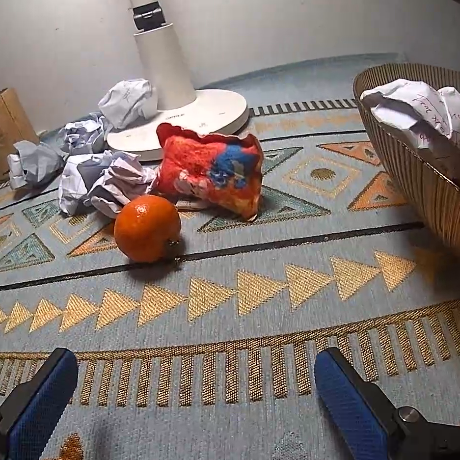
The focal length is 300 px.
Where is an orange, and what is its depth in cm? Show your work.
Pixel: (148, 227)
Opposite edges: (147, 194), (147, 263)
Size in the image = 263 - 194 = 69 px
Physical size ≈ 3.9 cm
Depth = focal length * physical size / size in the image = 300 * 3.9 / 69 = 17.0 cm
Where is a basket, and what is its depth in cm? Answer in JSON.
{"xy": [450, 212], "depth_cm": 8.3}
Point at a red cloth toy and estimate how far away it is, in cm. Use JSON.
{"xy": [215, 174], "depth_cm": 18.4}
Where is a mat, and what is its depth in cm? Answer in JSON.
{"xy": [190, 325], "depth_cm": 15.2}
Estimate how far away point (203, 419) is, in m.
0.119
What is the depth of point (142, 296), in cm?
17.2
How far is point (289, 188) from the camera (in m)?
0.203
